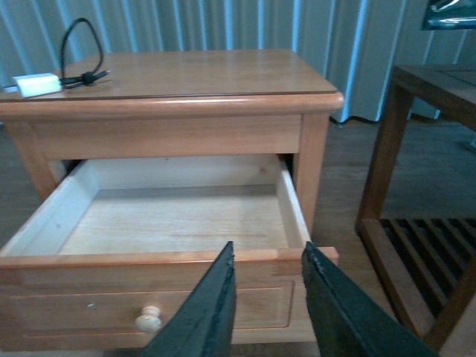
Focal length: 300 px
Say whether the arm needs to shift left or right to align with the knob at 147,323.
left
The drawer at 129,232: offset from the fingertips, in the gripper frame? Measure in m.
left by 0.178 m / down by 0.228 m / forward by 0.282 m
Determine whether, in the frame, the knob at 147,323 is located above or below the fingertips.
below
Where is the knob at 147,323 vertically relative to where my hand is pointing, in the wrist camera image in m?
down by 0.194 m
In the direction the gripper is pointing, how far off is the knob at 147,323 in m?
around 0.104 m
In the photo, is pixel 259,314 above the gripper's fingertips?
no
